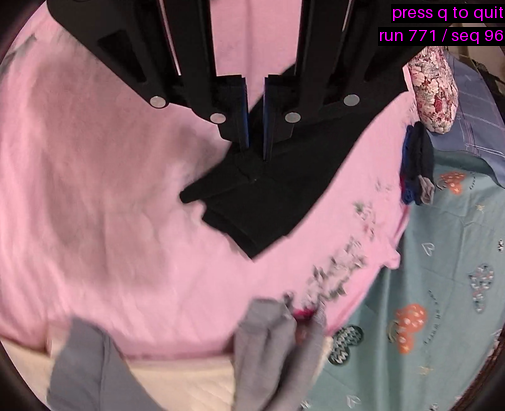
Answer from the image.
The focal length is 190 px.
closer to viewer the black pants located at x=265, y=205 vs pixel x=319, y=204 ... the black pants located at x=265, y=205
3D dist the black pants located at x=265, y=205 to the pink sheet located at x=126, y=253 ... 12.0cm
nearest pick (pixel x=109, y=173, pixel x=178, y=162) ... pixel x=109, y=173
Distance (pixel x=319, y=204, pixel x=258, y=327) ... 19.9cm
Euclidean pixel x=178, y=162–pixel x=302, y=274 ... 24.2cm
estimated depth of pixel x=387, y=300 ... 44.6cm
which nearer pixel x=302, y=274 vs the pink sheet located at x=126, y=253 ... the pink sheet located at x=126, y=253
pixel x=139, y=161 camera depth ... 9.8cm
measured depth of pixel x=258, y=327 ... 24.8cm
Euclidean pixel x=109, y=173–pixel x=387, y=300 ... 68.9cm
